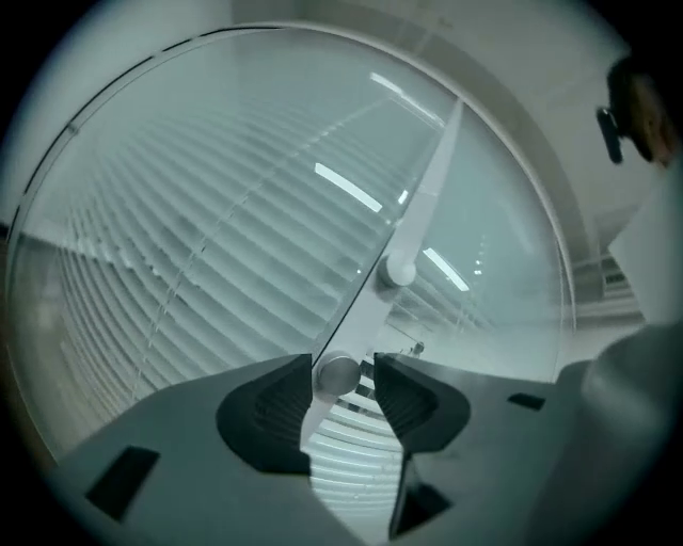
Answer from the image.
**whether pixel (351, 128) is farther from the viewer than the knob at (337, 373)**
yes

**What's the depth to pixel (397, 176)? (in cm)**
It's 21.3 centimetres away.

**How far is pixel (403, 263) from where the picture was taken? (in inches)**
The depth is 5.3 inches.

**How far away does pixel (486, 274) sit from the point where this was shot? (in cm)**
I'd say 24.0 centimetres.

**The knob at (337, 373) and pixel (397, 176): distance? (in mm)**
They're about 257 millimetres apart.

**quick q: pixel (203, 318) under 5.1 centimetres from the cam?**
no

